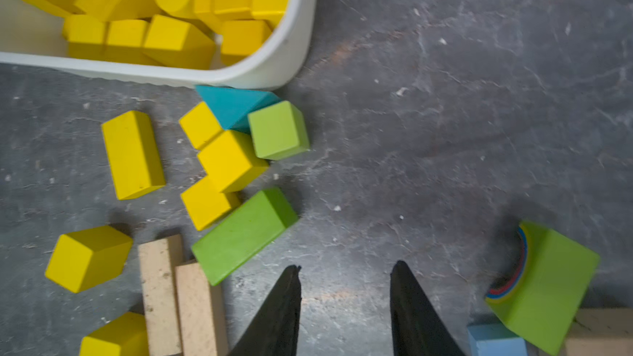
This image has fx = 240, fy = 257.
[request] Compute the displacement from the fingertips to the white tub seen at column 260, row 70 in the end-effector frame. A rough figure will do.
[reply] 5 centimeters left, then 6 centimeters up, then 8 centimeters forward
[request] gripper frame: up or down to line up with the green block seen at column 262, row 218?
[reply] Down
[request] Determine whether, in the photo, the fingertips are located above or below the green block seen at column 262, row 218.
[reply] Below
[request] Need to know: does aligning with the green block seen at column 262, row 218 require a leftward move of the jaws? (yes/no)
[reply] Yes
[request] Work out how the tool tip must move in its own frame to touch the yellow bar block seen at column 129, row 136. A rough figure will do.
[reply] 17 centimeters left, then 1 centimeter up, then 11 centimeters forward
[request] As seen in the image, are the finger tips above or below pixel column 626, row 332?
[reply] Above
